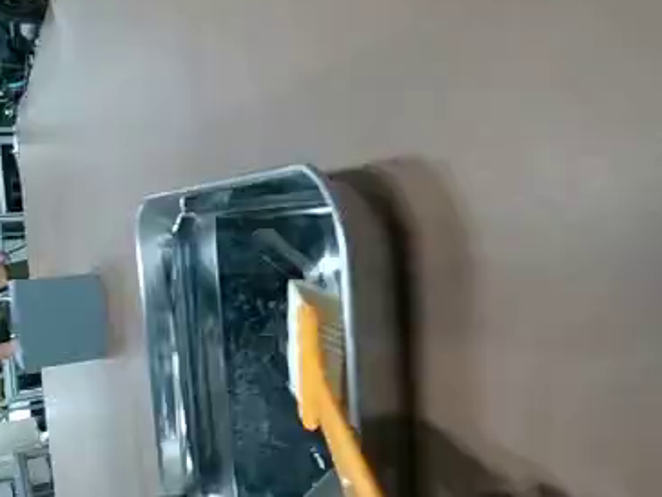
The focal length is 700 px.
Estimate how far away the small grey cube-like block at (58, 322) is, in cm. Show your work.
Physical size ~ 8.6 cm
Edge pixels: (55, 278), (62, 363)
Size in the image = sqrt((62 - 55)**2 + (363 - 278)**2) = 85 px
Depth = focal length * physical size / size in the image = 700 * 8.6 / 85 = 70.8 cm
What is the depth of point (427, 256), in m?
0.190
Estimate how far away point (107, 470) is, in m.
0.815
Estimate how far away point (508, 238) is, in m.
0.160
